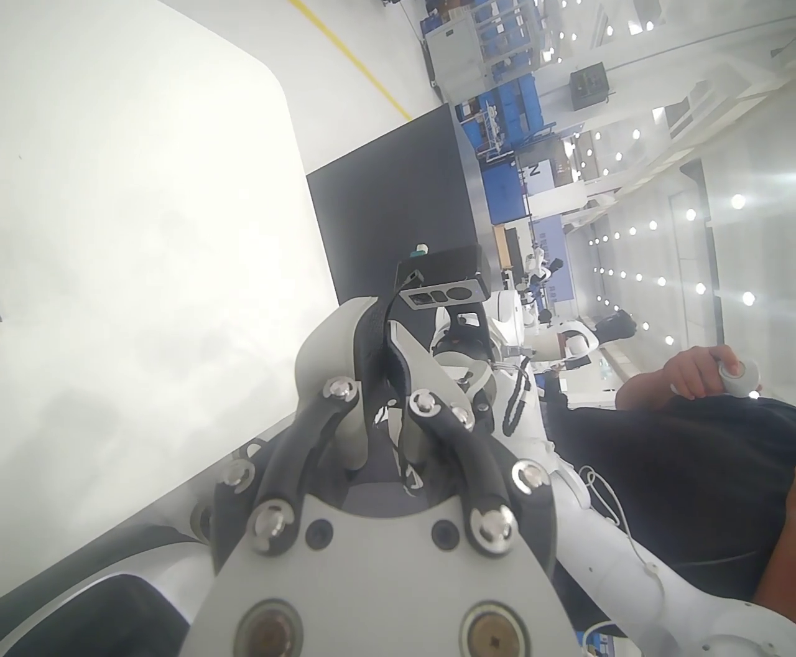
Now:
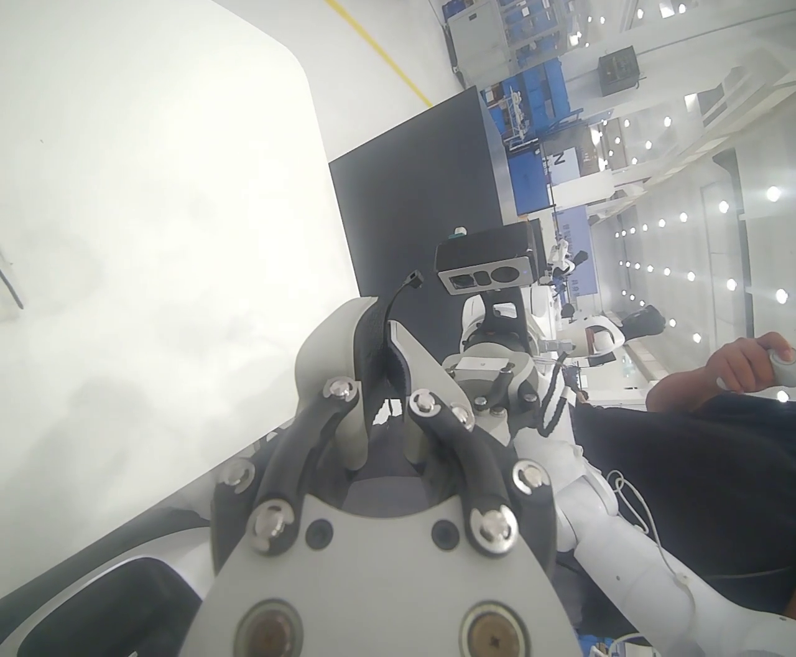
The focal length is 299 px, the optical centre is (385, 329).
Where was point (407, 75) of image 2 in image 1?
[386, 89]
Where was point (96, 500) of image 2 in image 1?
[74, 512]
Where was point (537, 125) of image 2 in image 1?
[512, 138]
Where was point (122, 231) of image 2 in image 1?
[99, 244]
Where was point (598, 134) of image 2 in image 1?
[571, 147]
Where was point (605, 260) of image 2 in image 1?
[580, 267]
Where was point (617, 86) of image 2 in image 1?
[588, 101]
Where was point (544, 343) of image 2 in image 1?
[507, 349]
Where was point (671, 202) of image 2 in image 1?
[641, 211]
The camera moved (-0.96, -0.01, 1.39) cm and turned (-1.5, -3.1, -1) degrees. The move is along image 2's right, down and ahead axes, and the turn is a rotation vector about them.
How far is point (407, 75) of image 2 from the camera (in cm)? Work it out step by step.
Match in image 1: (386, 89)
Lens distortion: too large to triangulate
Depth ≈ 277.7 cm
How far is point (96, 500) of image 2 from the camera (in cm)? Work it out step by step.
Match in image 1: (74, 512)
Lens distortion: too large to triangulate
Depth ≈ 23.0 cm
